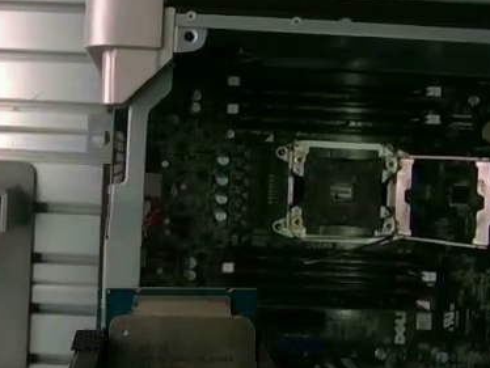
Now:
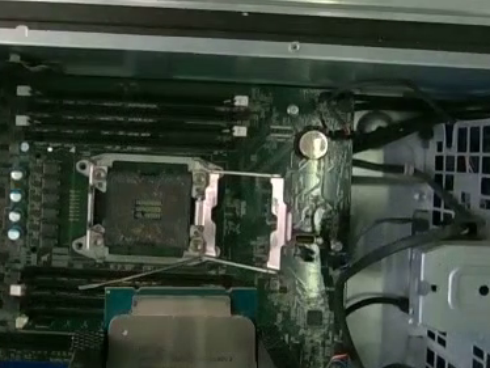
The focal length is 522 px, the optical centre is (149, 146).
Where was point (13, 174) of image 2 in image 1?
[220, 160]
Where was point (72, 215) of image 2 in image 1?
[271, 198]
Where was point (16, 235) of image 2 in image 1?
[223, 216]
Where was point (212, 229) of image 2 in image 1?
[406, 210]
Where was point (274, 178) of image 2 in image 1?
[480, 161]
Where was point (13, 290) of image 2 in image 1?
[226, 267]
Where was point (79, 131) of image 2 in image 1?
[277, 120]
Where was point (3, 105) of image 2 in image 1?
[205, 95]
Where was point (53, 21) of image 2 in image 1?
[373, 14]
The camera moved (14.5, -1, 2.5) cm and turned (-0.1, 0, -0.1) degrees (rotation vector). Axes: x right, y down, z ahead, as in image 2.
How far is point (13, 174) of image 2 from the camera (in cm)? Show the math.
Match in image 1: (220, 160)
Lens distortion: small
Corrected for the turn = (220, 160) rotated by (0.1, 0, 0.1) degrees = (220, 159)
Parallax in x = 220 - 13 = 207 px
Pixels from centre = 220 - 149 = 71 px
Depth = (focal length × move right - pixels from centre × move ahead) / parallax = (522 × 14.5 - 71 × 2.5) / 207 = (7569 - 177.5) / 207 = 7391.5 / 207 = 35.7 cm
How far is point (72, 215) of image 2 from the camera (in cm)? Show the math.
Match in image 1: (271, 198)
Lens distortion: small
Corrected for the turn = (271, 198) rotated by (0.1, 0, 0.1) degrees = (271, 197)
Parallax in x = 271 - 72 = 199 px
Pixels from centre = 271 - 149 = 122 px
Depth = (focal length × move right - pixels from centre × move ahead) / parallax = (522 × 14.5 - 122 × 2.5) / 199 = (7569 - 305) / 199 = 7264 / 199 = 36.5 cm
